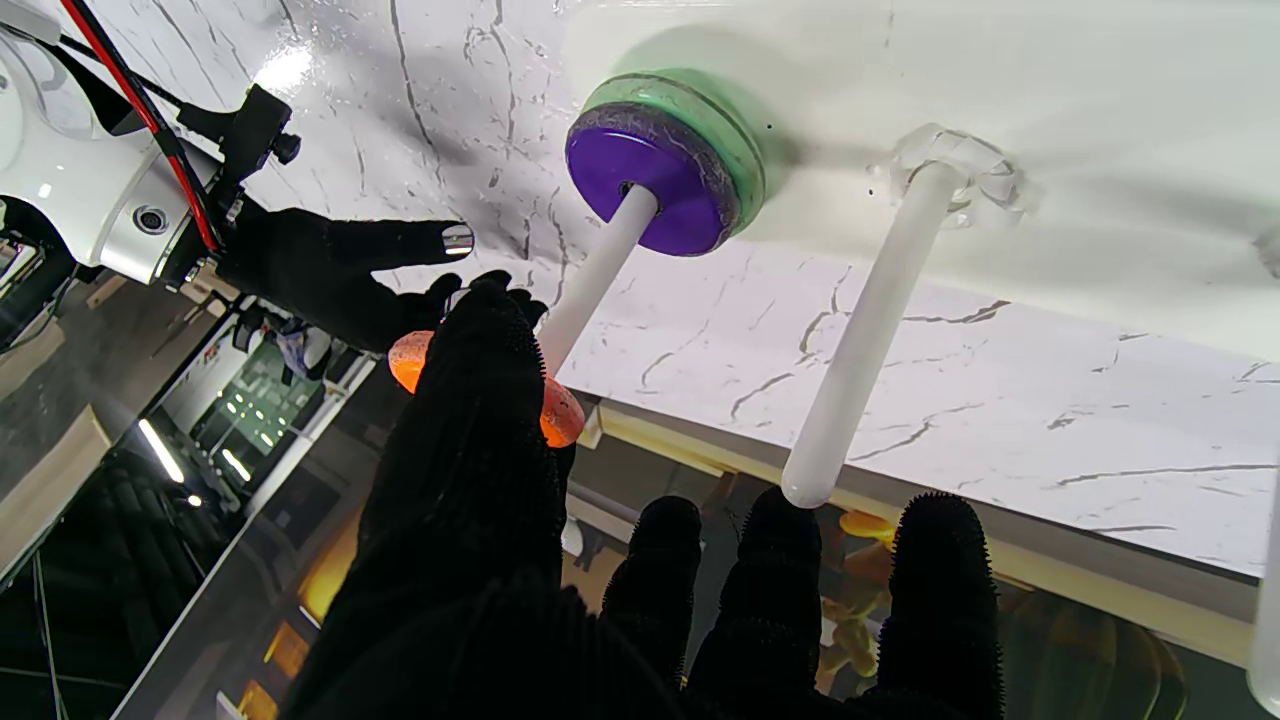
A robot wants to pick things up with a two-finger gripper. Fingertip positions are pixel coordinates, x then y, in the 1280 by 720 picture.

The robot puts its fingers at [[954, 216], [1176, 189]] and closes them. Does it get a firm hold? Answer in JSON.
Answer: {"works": false, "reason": "finger_hits_object"}

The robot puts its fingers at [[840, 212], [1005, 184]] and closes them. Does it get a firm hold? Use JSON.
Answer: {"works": true}

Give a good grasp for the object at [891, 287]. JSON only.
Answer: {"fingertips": [[830, 150], [1028, 263]]}

